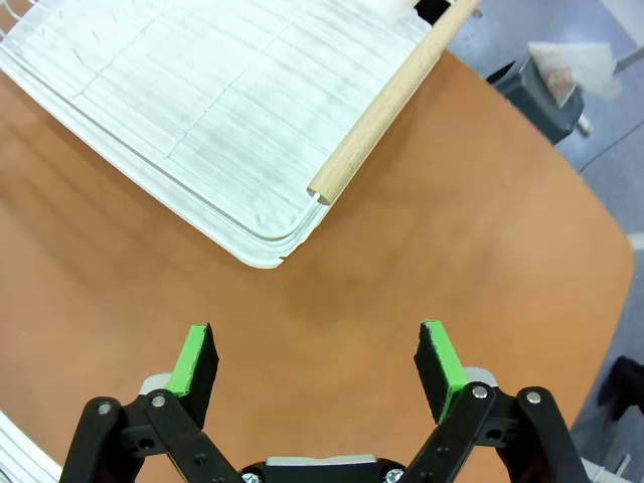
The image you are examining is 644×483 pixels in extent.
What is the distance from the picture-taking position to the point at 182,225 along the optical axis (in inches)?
11.57

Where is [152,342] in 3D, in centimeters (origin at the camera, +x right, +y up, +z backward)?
(-14.4, -7.9, -27.8)

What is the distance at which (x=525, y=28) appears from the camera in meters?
1.16

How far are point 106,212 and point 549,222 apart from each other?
17.92 inches

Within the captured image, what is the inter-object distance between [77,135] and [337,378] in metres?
0.32

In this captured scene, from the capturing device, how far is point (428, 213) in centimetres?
33.0

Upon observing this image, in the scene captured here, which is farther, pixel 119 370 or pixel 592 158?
pixel 592 158

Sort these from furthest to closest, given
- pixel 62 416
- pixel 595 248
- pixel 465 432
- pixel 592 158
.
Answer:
pixel 592 158 > pixel 595 248 > pixel 62 416 > pixel 465 432

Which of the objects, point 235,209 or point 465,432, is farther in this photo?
point 235,209

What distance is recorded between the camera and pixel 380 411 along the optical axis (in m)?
0.30

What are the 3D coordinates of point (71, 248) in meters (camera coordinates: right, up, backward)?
(-0.226, 0.001, -0.274)

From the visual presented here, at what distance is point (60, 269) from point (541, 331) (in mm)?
485

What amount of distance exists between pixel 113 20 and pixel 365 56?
28.0 cm

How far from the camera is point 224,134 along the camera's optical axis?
30.2 cm

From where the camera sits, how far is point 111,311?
27.5cm

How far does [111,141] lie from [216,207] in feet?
0.40

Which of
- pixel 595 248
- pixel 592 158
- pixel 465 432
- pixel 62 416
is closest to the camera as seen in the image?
pixel 465 432

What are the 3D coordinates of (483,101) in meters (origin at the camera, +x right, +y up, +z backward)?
(0.181, 0.166, -0.359)

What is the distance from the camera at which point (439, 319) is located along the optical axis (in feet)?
1.05

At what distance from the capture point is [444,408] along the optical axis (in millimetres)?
105

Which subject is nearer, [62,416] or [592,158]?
[62,416]

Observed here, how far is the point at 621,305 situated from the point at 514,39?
1235 millimetres

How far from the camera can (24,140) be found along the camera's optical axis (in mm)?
274
